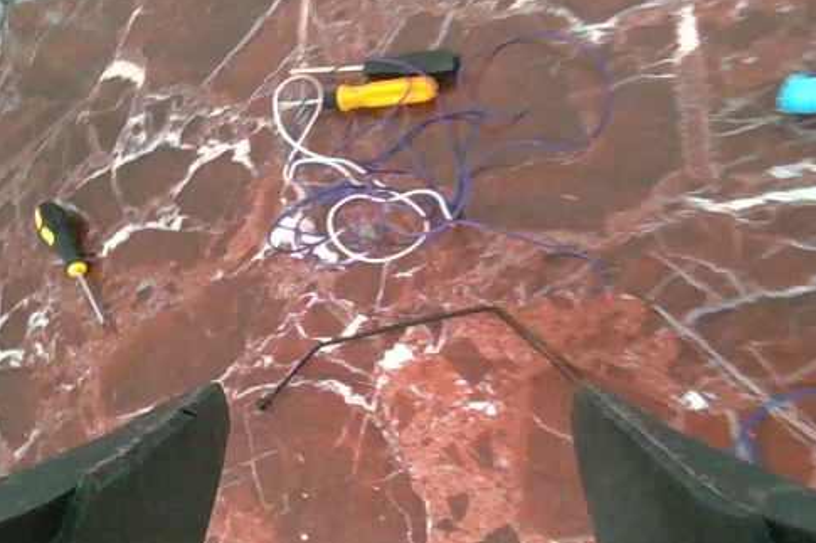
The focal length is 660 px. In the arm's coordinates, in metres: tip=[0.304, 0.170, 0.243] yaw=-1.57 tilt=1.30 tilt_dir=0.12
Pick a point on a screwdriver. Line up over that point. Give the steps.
Screwdriver: pixel (389, 88)
Spot straight below the gripper: (571, 509)
Offset right in the picture: about -0.092 m
Offset up in the picture: about 0.287 m
Picture right, in the arm's axes = (cos(yaw), sin(yaw)) = (cos(-1.57), sin(-1.57)) = (0.001, -1.000)
Picture up, in the arm's axes = (-sin(yaw), cos(yaw)) = (1.000, 0.001)
Move = offset right * picture right + offset up * picture up = -0.092 * (0.001, -1.000) + 0.287 * (1.000, 0.001) = (0.287, 0.092) m
Goal = tip + move = (0.304, 0.170) + (0.287, 0.092) = (0.591, 0.262) m
Length of the move = sqrt(0.287^2 + 0.092^2) = 0.301 m
Lined up before moving (within 0.02 m)? 0.301 >= 0.02, so no
